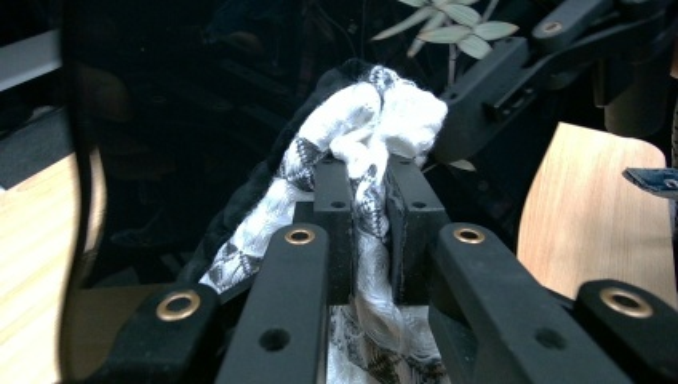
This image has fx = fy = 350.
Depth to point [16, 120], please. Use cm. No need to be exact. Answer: Approx. 168 cm.
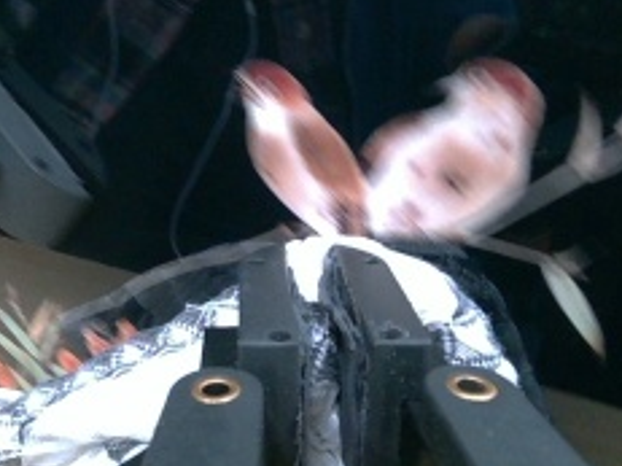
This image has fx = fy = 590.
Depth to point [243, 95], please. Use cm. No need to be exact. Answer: Approx. 11 cm.
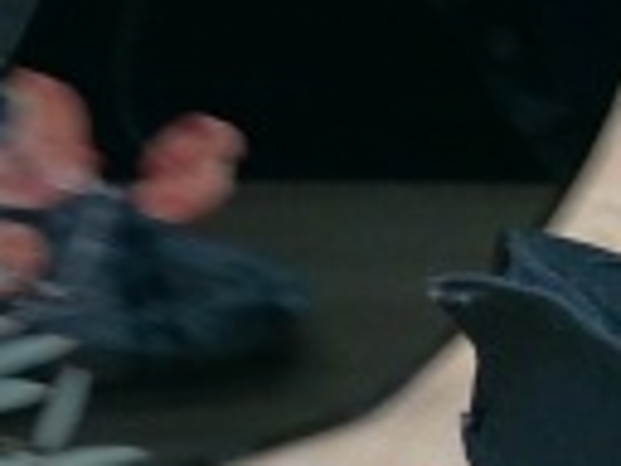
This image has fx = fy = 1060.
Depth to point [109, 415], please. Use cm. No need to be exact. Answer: Approx. 20 cm.
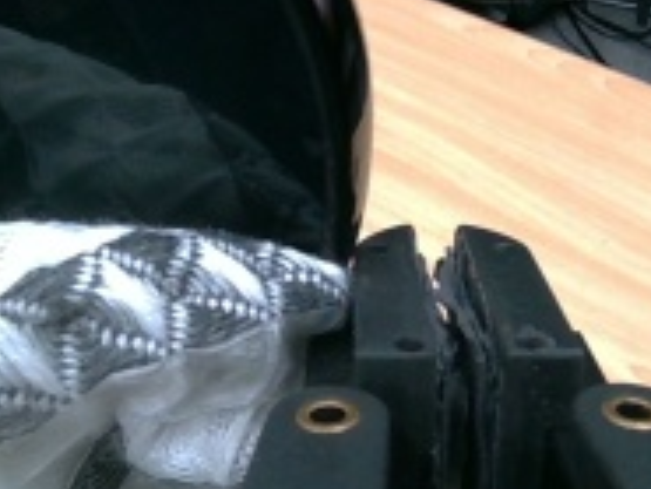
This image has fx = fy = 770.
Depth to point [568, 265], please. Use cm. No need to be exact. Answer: Approx. 31 cm.
